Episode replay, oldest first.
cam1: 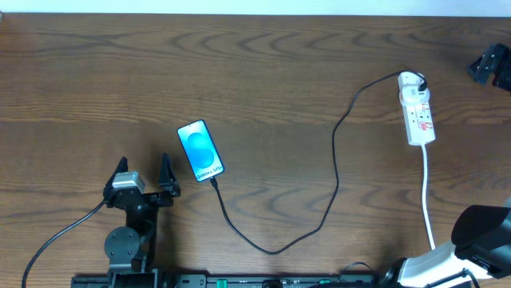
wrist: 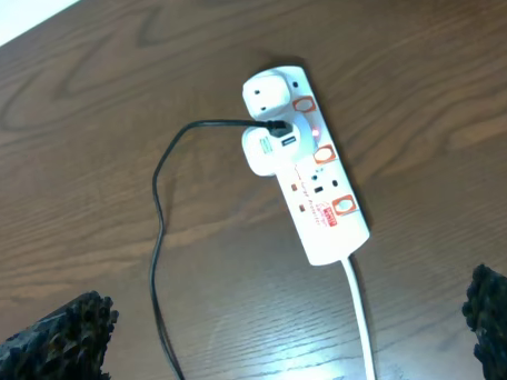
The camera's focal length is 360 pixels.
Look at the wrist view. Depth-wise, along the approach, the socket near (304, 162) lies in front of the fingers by 26 cm.
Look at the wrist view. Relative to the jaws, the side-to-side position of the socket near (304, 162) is 3 cm to the right.
